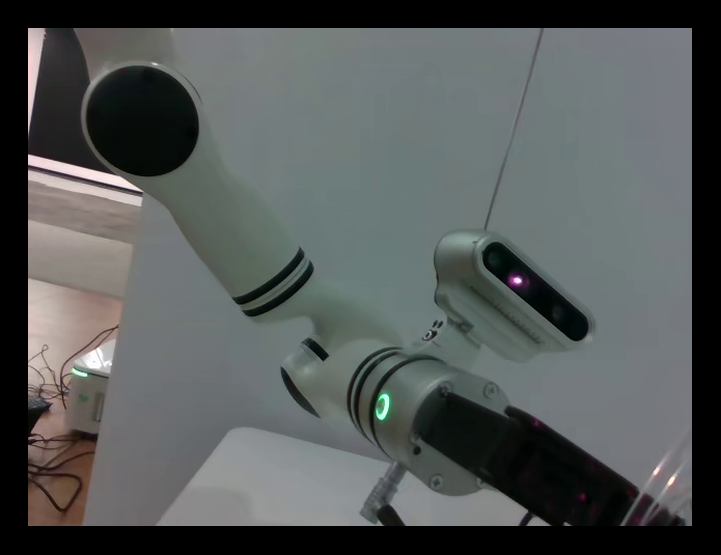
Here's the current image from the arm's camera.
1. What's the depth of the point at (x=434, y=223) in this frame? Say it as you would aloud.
Seventy centimetres.
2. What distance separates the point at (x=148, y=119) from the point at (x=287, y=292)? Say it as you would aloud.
Thirteen centimetres.
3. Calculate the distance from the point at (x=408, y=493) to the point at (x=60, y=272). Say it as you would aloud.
Three hundred ninety-five centimetres.
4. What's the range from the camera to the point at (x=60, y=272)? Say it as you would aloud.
Four hundred eight centimetres.
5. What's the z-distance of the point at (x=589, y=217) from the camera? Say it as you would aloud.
Sixty-nine centimetres.
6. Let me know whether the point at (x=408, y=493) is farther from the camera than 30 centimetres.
Yep.
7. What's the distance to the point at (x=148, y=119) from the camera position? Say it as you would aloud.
Thirty-four centimetres.
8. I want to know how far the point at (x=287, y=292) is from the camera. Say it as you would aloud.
Forty-one centimetres.
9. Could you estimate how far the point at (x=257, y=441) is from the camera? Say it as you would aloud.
Seventy-one centimetres.
